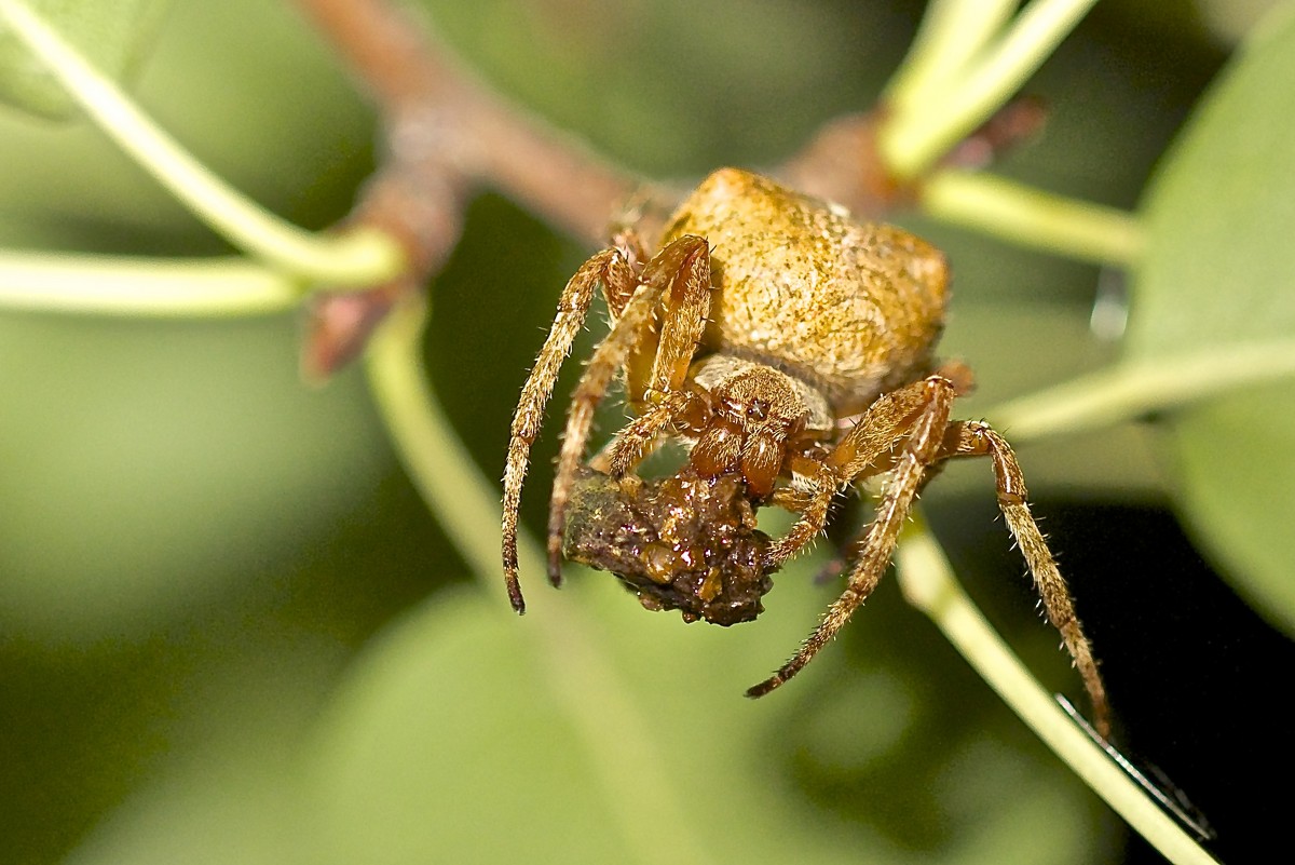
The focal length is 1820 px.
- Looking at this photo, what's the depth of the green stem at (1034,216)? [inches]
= 2.6
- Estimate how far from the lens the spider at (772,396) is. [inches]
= 2.2
